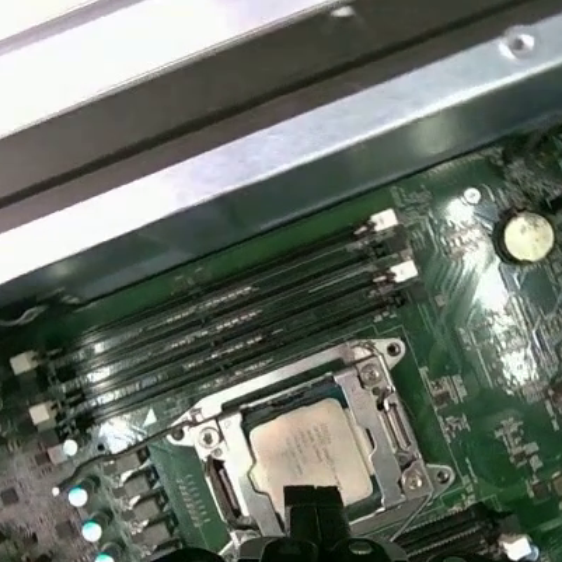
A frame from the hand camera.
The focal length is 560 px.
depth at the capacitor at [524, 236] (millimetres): 220
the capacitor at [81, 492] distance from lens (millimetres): 219
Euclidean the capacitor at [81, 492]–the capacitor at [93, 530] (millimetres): 16
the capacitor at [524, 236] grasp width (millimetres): 24
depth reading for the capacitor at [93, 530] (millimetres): 218
